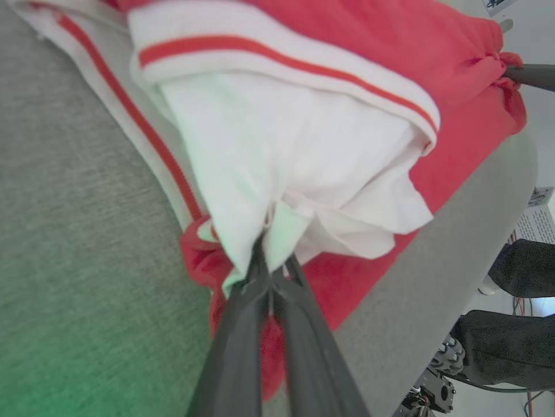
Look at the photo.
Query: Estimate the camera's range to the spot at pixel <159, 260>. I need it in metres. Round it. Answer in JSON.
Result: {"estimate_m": 0.11}
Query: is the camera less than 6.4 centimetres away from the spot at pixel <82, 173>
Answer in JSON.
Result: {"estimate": false}
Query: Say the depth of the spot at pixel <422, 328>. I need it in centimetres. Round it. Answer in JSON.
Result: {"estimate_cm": 20}
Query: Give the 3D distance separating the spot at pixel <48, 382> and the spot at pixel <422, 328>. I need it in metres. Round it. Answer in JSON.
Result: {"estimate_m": 0.20}
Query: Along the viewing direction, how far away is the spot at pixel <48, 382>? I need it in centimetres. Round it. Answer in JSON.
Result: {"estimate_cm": 8}
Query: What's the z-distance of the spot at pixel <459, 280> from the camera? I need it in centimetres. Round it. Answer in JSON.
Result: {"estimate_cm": 23}
